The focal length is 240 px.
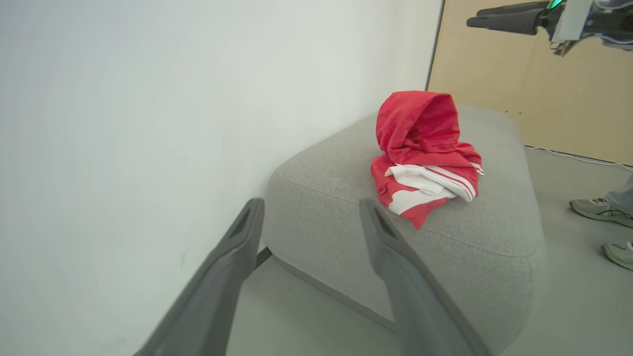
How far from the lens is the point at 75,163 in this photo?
0.294 meters

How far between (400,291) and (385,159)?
370mm

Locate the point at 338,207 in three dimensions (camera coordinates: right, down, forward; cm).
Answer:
(4.0, 7.1, 45.4)

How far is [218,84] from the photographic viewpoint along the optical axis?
0.431 metres

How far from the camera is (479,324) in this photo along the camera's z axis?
35.3 cm

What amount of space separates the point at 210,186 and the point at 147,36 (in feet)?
0.888

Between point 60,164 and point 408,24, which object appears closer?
point 60,164

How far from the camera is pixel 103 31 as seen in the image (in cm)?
27.9

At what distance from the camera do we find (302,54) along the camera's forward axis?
585 millimetres

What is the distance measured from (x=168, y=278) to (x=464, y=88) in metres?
1.918

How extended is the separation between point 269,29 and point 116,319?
60.7 centimetres

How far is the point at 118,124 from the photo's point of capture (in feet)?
1.056

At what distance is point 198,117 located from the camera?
41.7 centimetres

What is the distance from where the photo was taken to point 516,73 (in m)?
1.447

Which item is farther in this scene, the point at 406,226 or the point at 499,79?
the point at 499,79

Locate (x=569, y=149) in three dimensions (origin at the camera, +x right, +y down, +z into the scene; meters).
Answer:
(1.581, -0.129, 1.439)
